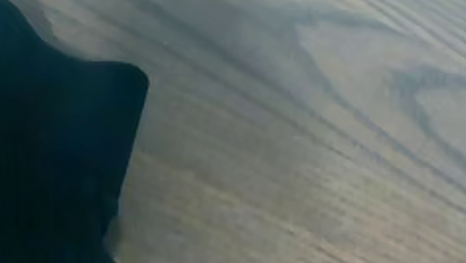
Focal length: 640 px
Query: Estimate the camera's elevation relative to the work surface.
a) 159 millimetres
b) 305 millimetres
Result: b) 305 millimetres
